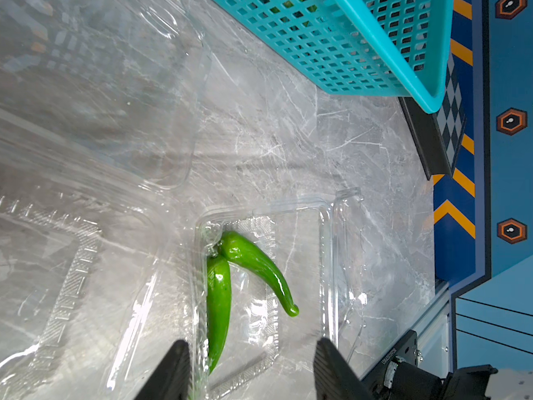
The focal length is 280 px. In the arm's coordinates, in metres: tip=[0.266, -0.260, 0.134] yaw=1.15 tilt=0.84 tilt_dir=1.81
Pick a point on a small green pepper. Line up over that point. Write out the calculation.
Small green pepper: pixel (239, 250)
Where the gripper would land: (139, 280)
Gap right in the image ≈ 0.075 m
Gap up in the image ≈ 0.012 m
Image right, in the arm's axes = (cos(yaw), sin(yaw)) = (cos(1.15), sin(1.15)) = (0.408, 0.913)
Image up, in the arm's axes = (-sin(yaw), cos(yaw)) = (-0.913, 0.408)
Move = gap right * image right + gap up * image up = 0.075 * (0.408, 0.913) + 0.012 * (-0.913, 0.408) = (0.020, 0.073) m
New position = tip + move = (0.266, -0.260) + (0.020, 0.073) = (0.286, -0.187) m
Length of the move = sqrt(0.020^2 + 0.073^2) = 0.076 m
Lined up to begin with (within 0.02 m)? 0.076 >= 0.02, so no
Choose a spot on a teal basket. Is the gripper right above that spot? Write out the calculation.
Teal basket: pixel (354, 19)
Where the gripper would land: (139, 280)
Gap right in the image ≈ 0.085 m
Gap up in the image ≈ 0.146 m
Image right, in the arm's axes = (cos(yaw), sin(yaw)) = (cos(1.15), sin(1.15)) = (0.408, 0.913)
Image up, in the arm's axes = (-sin(yaw), cos(yaw)) = (-0.913, 0.408)
Move = gap right * image right + gap up * image up = 0.085 * (0.408, 0.913) + 0.146 * (-0.913, 0.408) = (-0.099, 0.137) m
New position = tip + move = (0.266, -0.260) + (-0.099, 0.137) = (0.167, -0.123) m
Length of the move = sqrt((-0.099)^2 + 0.137^2) = 0.169 m
Lined up (within 0.02 m)? 0.169 >= 0.02, so no
